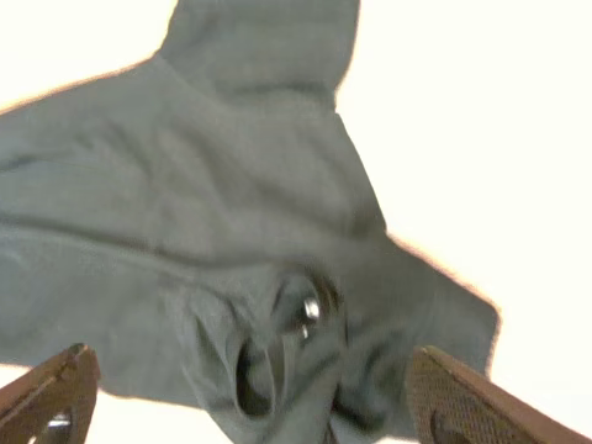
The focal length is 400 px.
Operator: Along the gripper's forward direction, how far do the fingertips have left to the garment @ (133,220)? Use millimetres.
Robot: About 251 millimetres.
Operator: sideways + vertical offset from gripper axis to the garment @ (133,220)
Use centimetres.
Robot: 10.6 centimetres to the left, 7.6 centimetres down.
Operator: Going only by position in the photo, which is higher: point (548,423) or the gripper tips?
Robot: The gripper tips.
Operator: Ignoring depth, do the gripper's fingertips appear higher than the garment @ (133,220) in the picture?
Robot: No.
